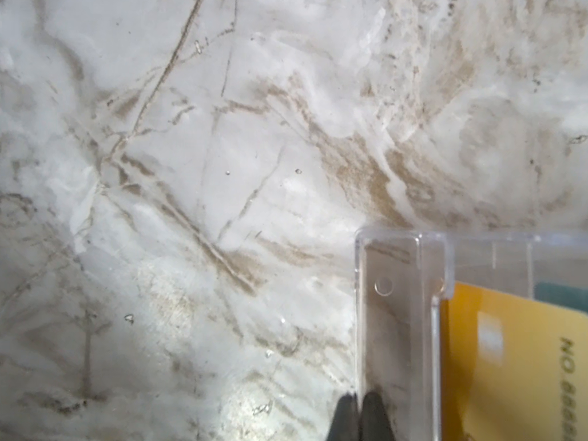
Question: Depth estimate for point (528, 50), please. (in cm) Number only.
Answer: 12.2

Question: Depth check: which is nearer the camera, point (104, 195) or point (444, 84)?
Answer: point (444, 84)

Question: Check whether the distance from the camera to point (238, 208) exceeds 9 cm.
Answer: yep

Question: Point (76, 423) and point (258, 316): which is further from the camera?
Answer: point (76, 423)

Question: Taking depth into account, what's the distance between point (238, 208) and point (76, 423), in cm? Number only.
Answer: 10.7

Question: From this vantage point, how far off is point (364, 127), in cm? Number only.
Answer: 14.1

